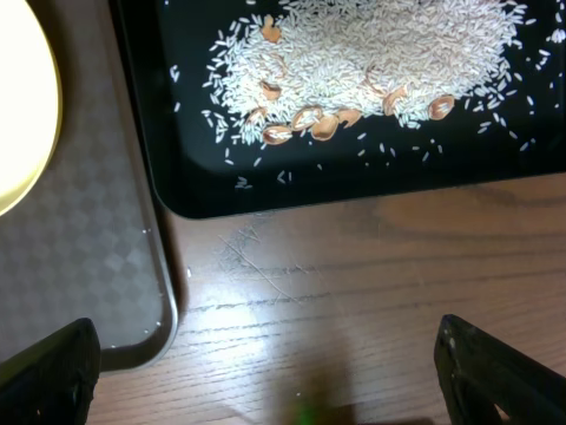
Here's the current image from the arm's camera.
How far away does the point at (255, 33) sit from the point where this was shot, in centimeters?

24.3 cm

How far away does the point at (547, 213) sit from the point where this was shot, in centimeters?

27.3 cm

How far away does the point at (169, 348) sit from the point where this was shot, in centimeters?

29.1 cm

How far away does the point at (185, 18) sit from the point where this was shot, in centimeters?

24.1 cm

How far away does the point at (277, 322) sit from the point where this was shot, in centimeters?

28.8 cm

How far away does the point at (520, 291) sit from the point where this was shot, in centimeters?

28.5 cm

